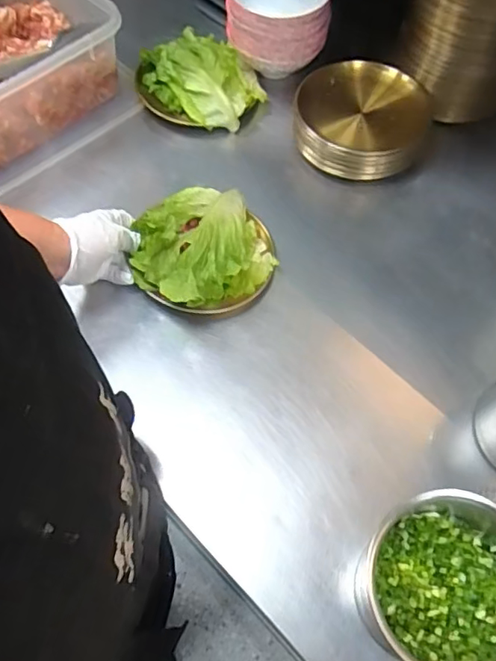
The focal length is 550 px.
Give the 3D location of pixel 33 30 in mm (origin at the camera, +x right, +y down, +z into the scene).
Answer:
(-292, -401, 775)

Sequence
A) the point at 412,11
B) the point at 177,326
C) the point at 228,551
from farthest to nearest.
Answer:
the point at 412,11, the point at 177,326, the point at 228,551

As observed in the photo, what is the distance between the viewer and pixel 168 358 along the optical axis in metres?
0.588

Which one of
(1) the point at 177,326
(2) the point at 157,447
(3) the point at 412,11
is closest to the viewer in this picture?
(2) the point at 157,447

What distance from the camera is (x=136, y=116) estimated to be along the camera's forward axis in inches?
29.61

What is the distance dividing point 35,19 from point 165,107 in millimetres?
218

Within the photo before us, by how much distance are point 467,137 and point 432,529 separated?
0.538 m

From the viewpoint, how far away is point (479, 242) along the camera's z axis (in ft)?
2.210

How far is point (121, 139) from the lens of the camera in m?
0.738

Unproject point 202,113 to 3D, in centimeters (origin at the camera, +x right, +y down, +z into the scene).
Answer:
(-6.0, -27.8, 74.1)

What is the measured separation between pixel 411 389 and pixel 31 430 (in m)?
0.446

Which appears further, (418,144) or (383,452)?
(418,144)

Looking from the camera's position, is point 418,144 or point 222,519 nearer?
point 222,519

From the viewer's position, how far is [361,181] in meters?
0.714

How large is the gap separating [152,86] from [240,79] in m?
0.119

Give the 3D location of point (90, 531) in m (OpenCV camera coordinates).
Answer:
(-0.075, 0.096, 0.254)

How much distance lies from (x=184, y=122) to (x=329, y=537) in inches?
21.52

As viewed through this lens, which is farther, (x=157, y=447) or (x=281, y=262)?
(x=281, y=262)

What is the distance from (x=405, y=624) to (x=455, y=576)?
0.201 ft

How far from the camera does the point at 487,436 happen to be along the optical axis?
54.5cm

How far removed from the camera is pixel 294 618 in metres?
0.463

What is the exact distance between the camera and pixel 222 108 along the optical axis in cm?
73.6

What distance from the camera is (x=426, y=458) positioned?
1.749 ft
